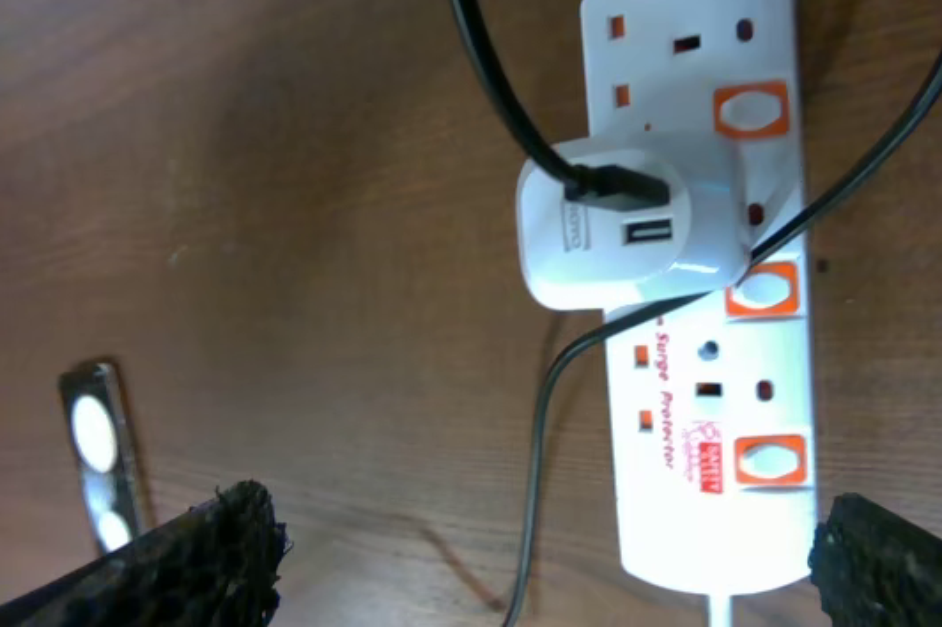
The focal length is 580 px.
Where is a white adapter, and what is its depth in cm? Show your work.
Location: (608, 257)
Opposite edges: (520, 230), (742, 208)
Size in the image = √((742 − 520)² + (230 − 208)²) = 223 px
Physical size ≈ 6.4 cm
Depth = focal length × physical size ÷ size in the image = 580 × 6.4 ÷ 223 = 16.6 cm
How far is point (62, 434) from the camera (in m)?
0.446
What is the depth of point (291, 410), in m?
0.319
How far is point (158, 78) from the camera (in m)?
0.348
